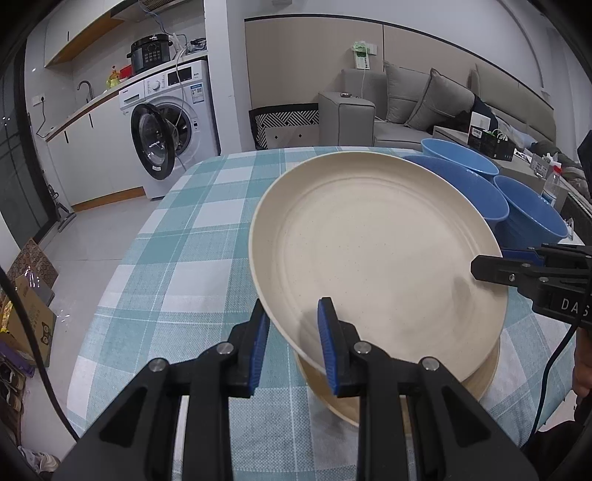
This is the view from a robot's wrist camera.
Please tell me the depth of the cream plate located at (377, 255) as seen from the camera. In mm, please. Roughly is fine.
155

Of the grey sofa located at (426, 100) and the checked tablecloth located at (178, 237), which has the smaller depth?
checked tablecloth

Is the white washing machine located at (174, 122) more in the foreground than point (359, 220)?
No

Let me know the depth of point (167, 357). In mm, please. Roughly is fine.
168

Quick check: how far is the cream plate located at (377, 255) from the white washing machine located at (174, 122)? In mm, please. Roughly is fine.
1360

